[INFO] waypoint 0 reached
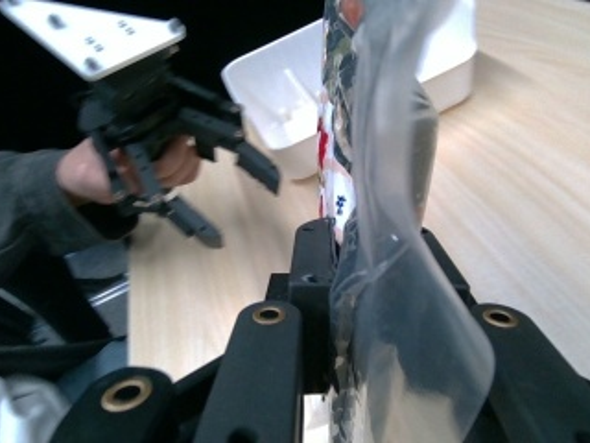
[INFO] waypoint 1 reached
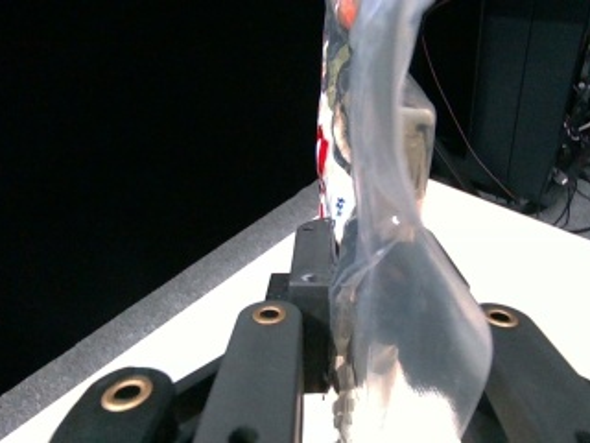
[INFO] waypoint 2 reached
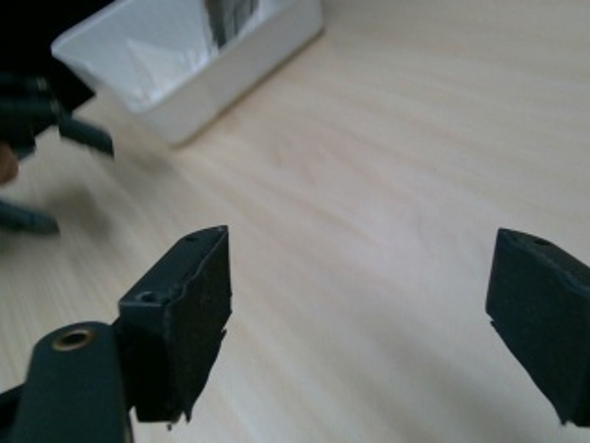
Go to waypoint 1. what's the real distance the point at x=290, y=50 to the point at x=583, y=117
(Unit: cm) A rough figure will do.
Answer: about 105 cm
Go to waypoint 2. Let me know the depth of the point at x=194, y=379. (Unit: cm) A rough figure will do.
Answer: about 8 cm
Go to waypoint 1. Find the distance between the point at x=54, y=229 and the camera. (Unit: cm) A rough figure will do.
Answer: about 79 cm
